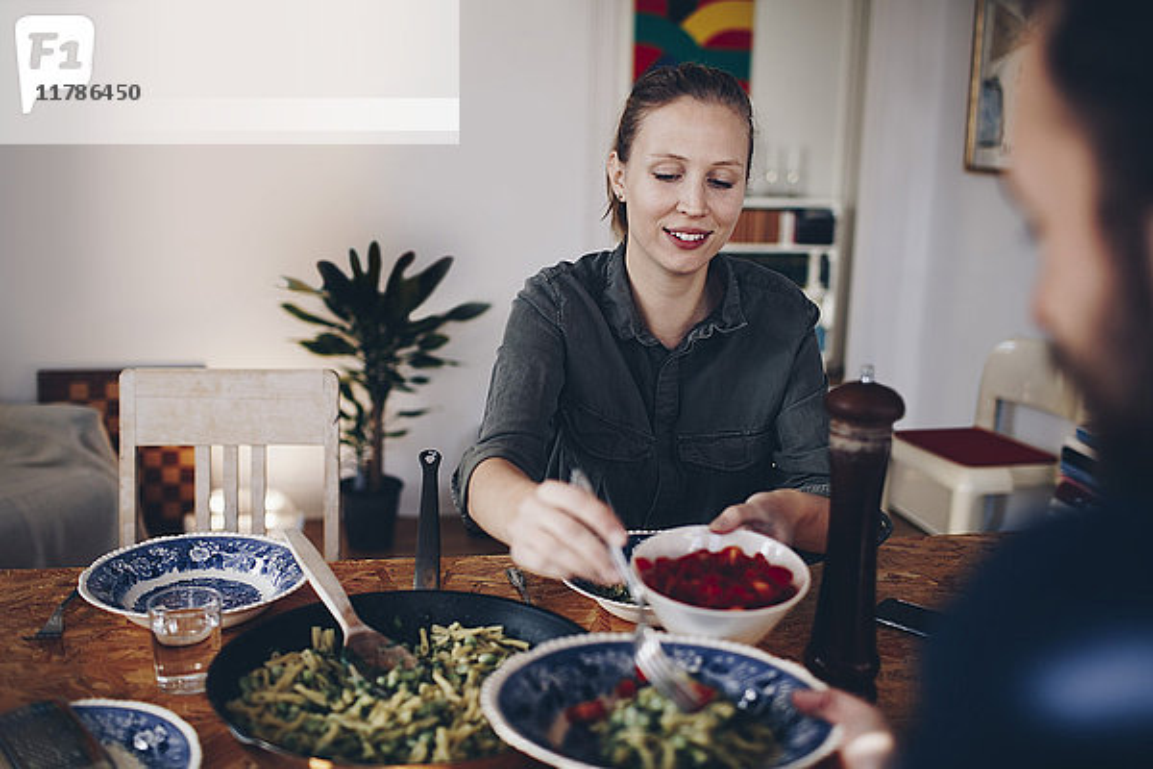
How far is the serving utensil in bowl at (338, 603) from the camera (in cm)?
107.7
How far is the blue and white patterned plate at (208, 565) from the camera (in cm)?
135.0
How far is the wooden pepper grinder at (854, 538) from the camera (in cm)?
108.2
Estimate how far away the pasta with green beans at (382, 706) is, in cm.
96.6
